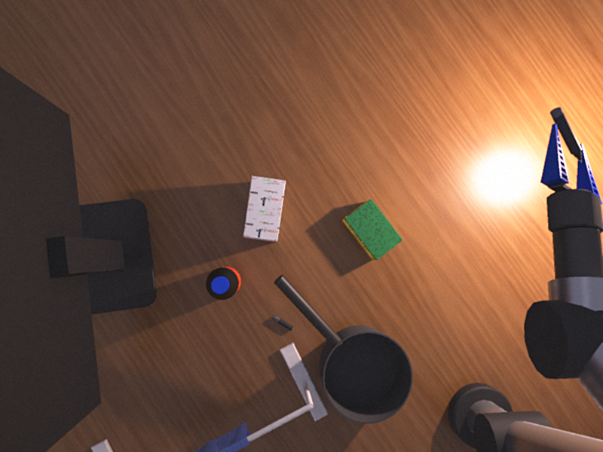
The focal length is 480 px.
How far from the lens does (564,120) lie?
2.176 ft

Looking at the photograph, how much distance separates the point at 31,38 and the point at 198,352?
72.9 cm

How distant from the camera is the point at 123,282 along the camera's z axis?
0.96 meters

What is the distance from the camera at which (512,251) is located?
3.366 feet

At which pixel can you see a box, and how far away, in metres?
(264, 209), 0.920 metres

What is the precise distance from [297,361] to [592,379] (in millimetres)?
552

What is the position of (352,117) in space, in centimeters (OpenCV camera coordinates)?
(10.8, -23.0, 102.0)

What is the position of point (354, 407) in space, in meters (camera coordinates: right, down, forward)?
(0.107, 0.366, 0.963)

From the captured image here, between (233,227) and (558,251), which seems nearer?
(558,251)

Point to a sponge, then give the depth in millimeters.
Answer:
[372,230], 970 millimeters

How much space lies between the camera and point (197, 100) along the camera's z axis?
3.280 ft

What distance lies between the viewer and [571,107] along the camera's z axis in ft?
3.46

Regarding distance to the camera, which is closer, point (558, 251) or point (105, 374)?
point (558, 251)

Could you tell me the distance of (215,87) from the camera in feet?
3.29

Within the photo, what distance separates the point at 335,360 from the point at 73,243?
548 mm

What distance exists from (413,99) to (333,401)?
0.65 metres

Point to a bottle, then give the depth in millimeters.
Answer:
(223, 282), 846 millimeters

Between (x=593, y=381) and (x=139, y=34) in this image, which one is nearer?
(x=593, y=381)

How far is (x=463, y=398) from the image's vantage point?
966mm

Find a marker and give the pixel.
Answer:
[566, 132]

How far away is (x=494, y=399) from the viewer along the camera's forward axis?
96.9 cm
